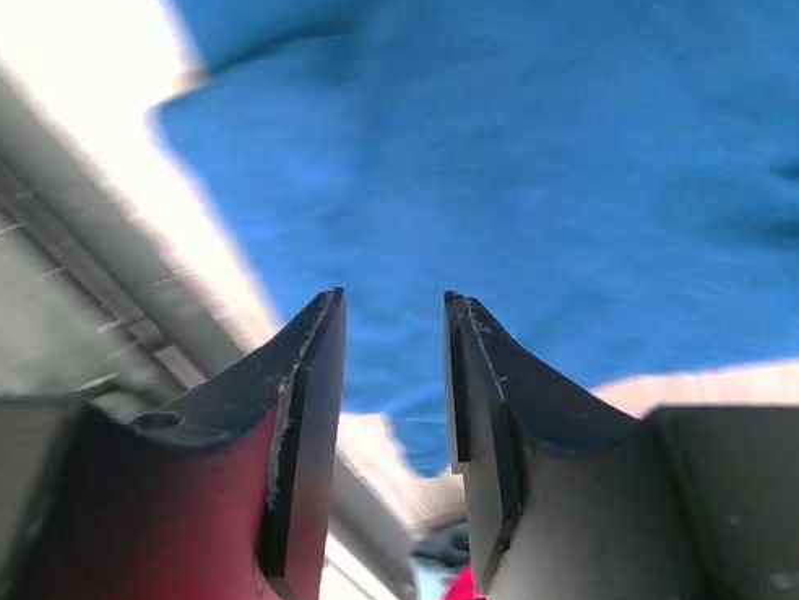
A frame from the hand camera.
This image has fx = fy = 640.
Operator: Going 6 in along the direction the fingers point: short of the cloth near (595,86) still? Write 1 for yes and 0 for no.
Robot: 0
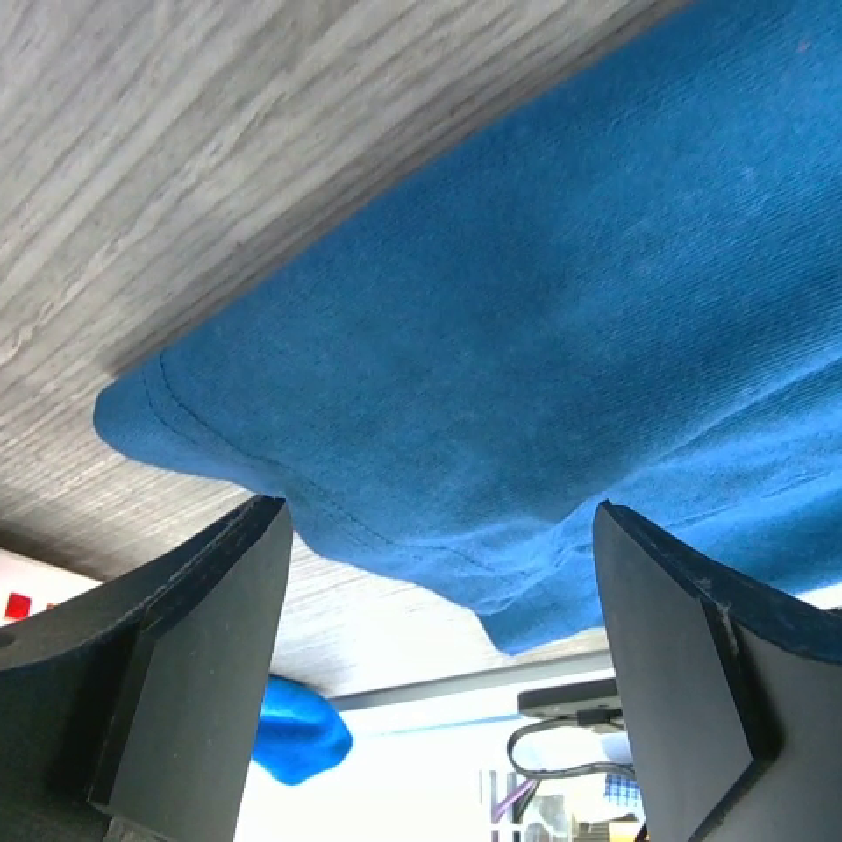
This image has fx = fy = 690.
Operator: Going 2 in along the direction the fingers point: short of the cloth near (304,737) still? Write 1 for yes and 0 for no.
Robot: 0
